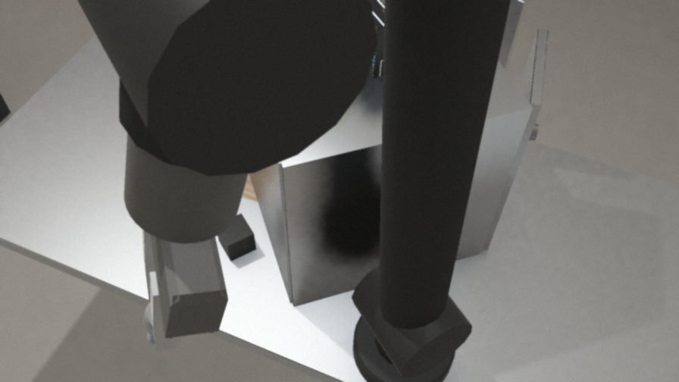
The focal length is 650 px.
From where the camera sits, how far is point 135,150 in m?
0.35

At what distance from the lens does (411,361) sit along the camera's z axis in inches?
31.08

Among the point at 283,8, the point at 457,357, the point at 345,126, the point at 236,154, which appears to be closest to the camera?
the point at 283,8

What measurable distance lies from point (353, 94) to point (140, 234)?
0.81m

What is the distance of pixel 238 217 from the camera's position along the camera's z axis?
1.01m

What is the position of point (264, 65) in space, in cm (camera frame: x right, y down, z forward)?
(-3.1, -5.2, 26.9)

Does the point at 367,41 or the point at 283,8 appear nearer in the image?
the point at 283,8

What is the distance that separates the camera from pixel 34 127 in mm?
1179

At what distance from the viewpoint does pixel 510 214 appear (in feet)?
3.55

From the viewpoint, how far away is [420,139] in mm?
498

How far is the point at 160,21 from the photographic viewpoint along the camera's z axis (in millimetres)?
241

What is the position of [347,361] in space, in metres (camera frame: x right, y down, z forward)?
(0.011, 0.241, 0.920)

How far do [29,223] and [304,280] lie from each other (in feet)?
1.56

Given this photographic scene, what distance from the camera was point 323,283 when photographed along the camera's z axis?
94.2 centimetres

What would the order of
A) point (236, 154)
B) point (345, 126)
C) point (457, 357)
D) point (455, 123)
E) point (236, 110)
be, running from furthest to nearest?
point (457, 357) → point (345, 126) → point (455, 123) → point (236, 154) → point (236, 110)

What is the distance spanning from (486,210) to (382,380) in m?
0.28

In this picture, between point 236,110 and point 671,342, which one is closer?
point 236,110

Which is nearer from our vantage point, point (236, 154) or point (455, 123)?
point (236, 154)

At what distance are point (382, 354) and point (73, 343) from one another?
1001mm

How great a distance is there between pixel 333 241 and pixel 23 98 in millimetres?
1620

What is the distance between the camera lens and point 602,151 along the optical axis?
1997 mm

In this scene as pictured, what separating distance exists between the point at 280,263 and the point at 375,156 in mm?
288

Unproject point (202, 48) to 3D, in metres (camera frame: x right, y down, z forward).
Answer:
(-0.052, -0.054, 0.246)
